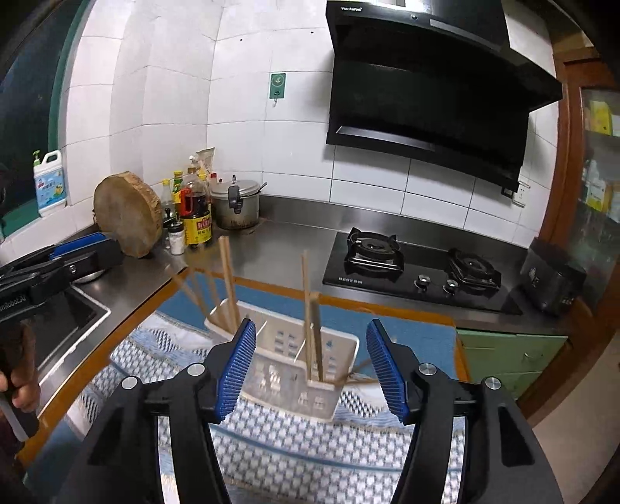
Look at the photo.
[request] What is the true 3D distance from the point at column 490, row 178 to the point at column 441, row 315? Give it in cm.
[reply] Approximately 68.9 cm
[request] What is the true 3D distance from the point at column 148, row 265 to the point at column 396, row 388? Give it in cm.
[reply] Approximately 82.8 cm
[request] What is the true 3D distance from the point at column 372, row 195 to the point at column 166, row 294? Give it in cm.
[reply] Approximately 88.2 cm
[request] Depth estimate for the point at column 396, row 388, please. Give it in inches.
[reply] Approximately 3.0 in
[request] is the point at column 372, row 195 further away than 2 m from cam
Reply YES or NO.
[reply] NO
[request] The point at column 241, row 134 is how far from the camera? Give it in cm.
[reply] Approximately 98.0 cm
